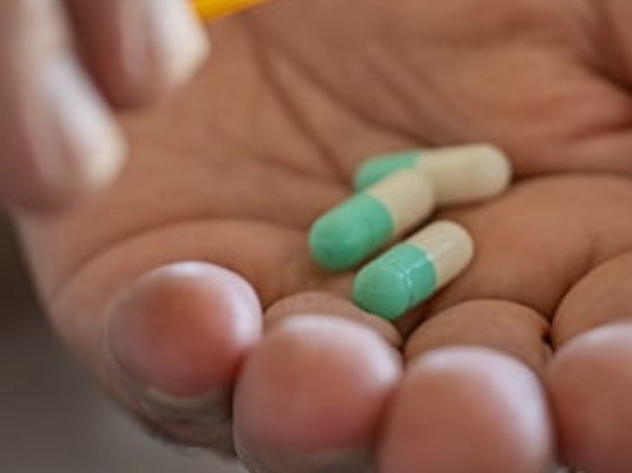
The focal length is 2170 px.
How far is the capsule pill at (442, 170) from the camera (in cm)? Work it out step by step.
Endpoints: (353, 185), (512, 170)
Physical size ≈ 2.1 cm
Size in pixels = √((512 - 353)² + (185 - 170)²) = 160 px
Distance from the camera = focal length × physical size / size in pixels = 2170 × 2.1 / 160 = 28.5 cm
